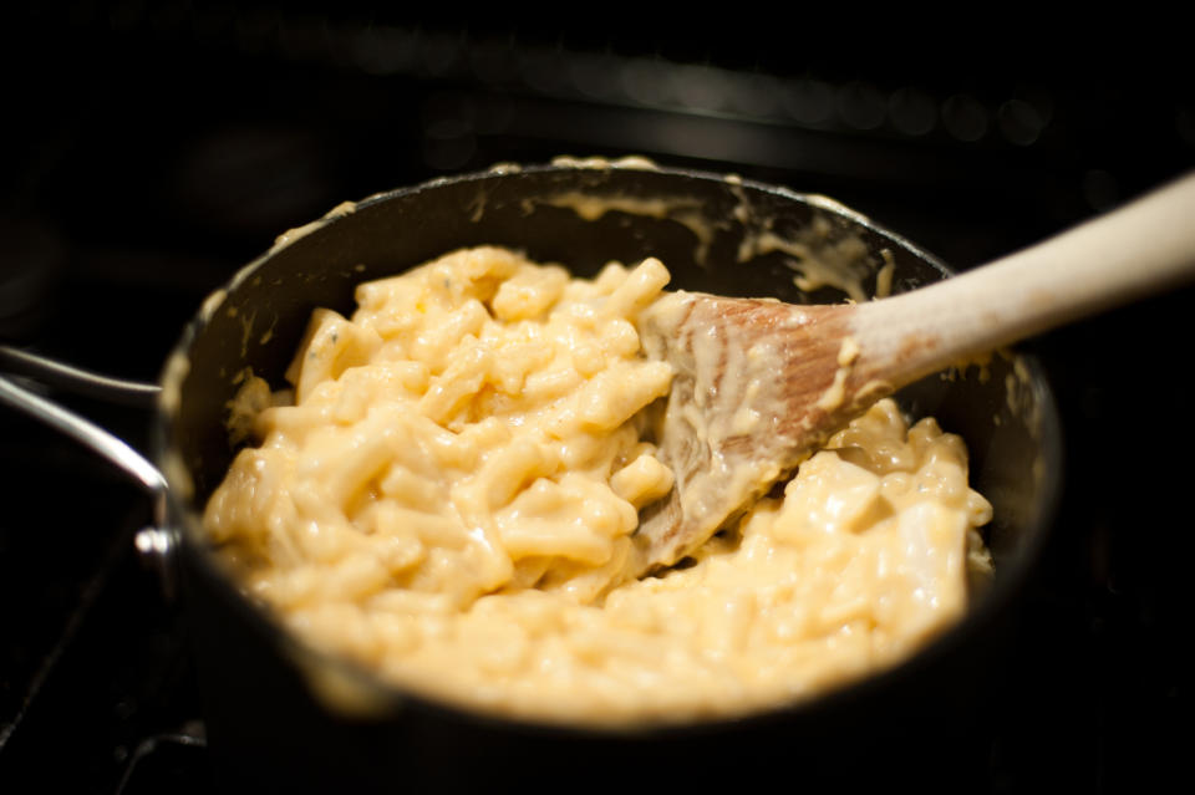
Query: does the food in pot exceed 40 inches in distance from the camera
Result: no
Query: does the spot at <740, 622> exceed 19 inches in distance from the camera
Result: no
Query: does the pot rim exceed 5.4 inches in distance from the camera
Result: yes
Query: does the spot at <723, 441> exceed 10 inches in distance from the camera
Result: yes
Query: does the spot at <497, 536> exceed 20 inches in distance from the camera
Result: no
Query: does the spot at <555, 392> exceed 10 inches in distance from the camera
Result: yes
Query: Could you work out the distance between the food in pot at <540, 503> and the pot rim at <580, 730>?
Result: 4.0 inches
